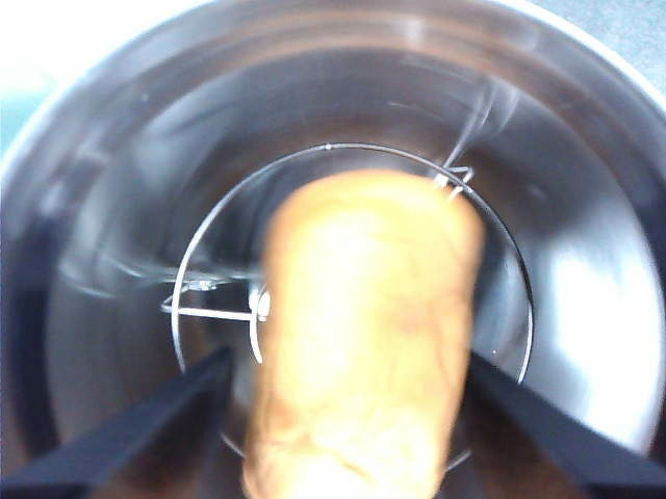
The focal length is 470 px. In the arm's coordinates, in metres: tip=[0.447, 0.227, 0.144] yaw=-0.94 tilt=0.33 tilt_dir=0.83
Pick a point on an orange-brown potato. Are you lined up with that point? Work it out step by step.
Orange-brown potato: pixel (364, 333)
Going straight down, the gripper lands at: (345, 360)
Error right in the picture ≈ 0.006 m
Error up in the picture ≈ 0.014 m
Picture right, in the arm's axes = (cos(yaw), sin(yaw)) = (cos(-0.94), sin(-0.94)) = (0.590, -0.808)
Picture up, in the arm's axes = (-sin(yaw), cos(yaw)) = (0.808, 0.590)
Move = error right × picture right + error up × picture up = 0.006 × (0.590, -0.808) + 0.014 × (0.808, 0.590) = (0.015, 0.003) m
Goal = tip + move = (0.447, 0.227) + (0.015, 0.003) = (0.462, 0.230) m
Length of the move = √(0.015² + 0.003²) = 0.015 m
Lined up (within 0.02 m)? 0.015 < 0.02, so yes
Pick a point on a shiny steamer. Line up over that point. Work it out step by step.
Shiny steamer: pixel (583, 208)
Going straight down, the gripper lands at: (345, 360)
Error right in the picture ≈ 0.064 m
Error up in the picture ≈ 0.041 m
Picture right, in the arm's axes = (cos(yaw), sin(yaw)) = (cos(-0.94), sin(-0.94)) = (0.590, -0.808)
Picture up, in the arm's axes = (-sin(yaw), cos(yaw)) = (0.808, 0.590)
Move = error right × picture right + error up × picture up = 0.064 × (0.590, -0.808) + 0.041 × (0.808, 0.590) = (0.071, -0.028) m
Goal = tip + move = (0.447, 0.227) + (0.071, -0.028) = (0.518, 0.199) m
Length of the move = √(0.071² + (-0.028)²) = 0.076 m
Lined up before moving (within 0.02 m)? 0.076 ≥ 0.02, so no
